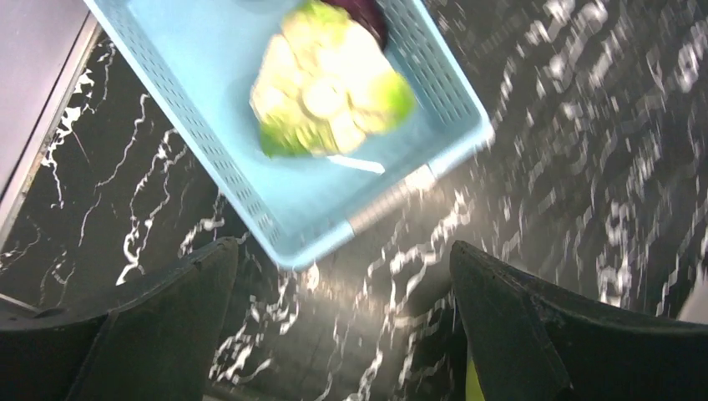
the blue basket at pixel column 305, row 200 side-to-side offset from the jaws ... Left by 0.04 metres.
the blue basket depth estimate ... 0.36 metres.
